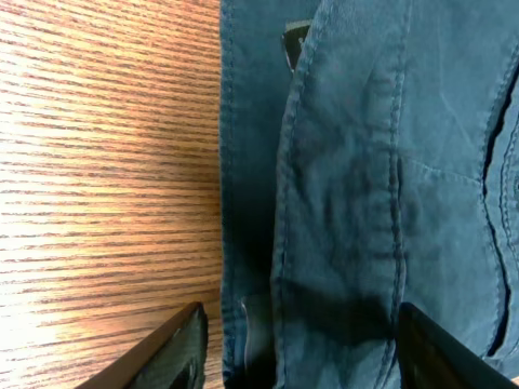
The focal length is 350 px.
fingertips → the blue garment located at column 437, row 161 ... 3.1 inches
